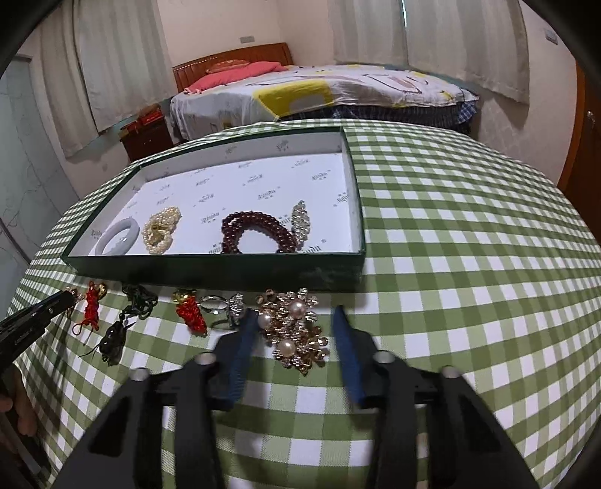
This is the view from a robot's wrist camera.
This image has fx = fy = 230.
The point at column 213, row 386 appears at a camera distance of 0.07 m.
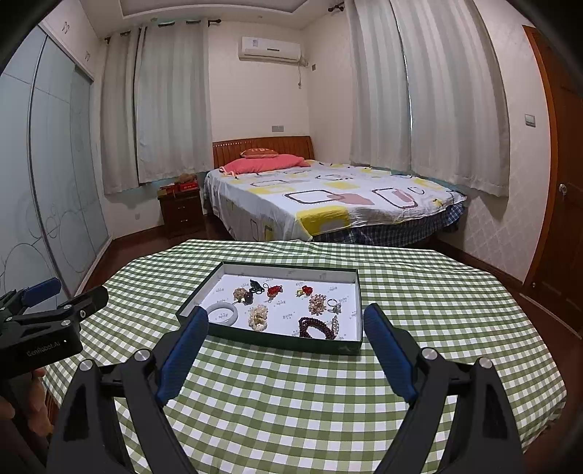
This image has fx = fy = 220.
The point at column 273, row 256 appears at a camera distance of 0.62 m.
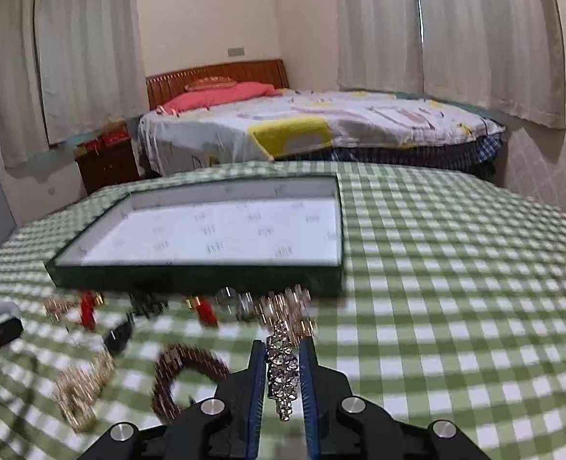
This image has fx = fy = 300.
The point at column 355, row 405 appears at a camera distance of 0.07 m.
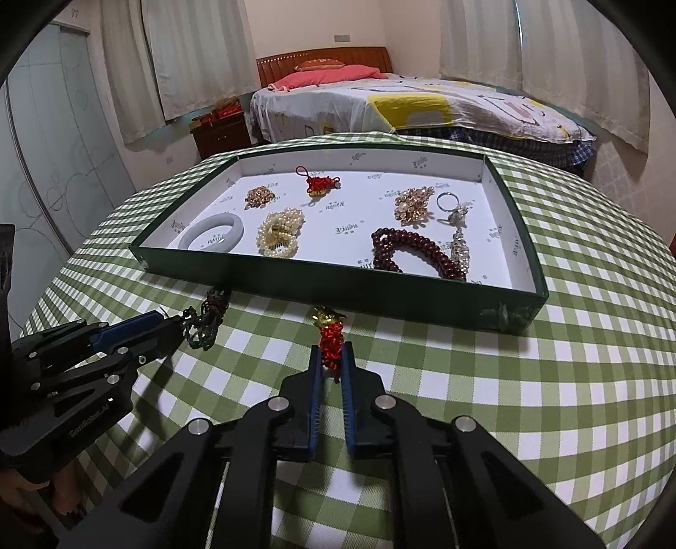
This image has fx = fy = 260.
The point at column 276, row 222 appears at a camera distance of 0.20 m.
